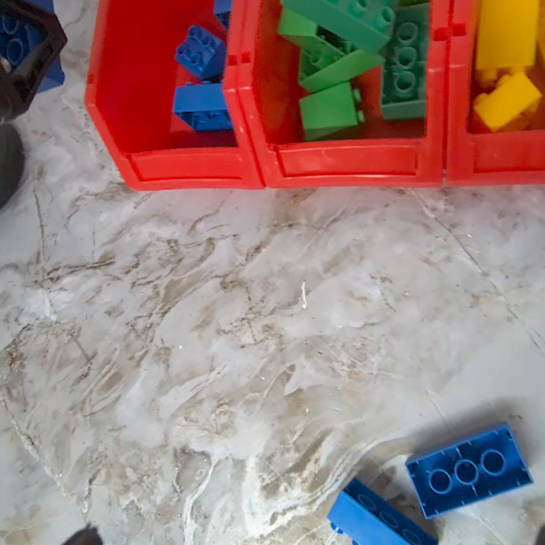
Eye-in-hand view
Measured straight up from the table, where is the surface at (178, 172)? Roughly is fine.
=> 34 millimeters
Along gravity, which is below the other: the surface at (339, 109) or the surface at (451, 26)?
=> The surface at (339, 109)
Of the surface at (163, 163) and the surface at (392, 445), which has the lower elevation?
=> The surface at (392, 445)
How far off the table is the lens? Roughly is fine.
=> 296 millimeters
